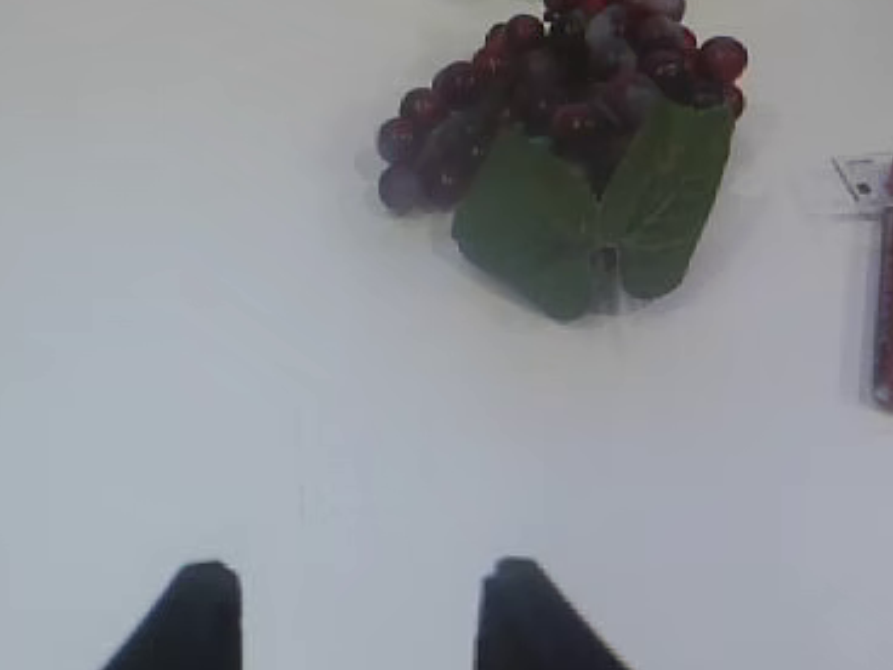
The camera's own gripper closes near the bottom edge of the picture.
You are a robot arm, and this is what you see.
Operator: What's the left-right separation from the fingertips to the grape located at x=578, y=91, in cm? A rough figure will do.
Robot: 9 cm right
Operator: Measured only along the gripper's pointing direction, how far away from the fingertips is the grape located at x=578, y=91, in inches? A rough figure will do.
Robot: 15 in
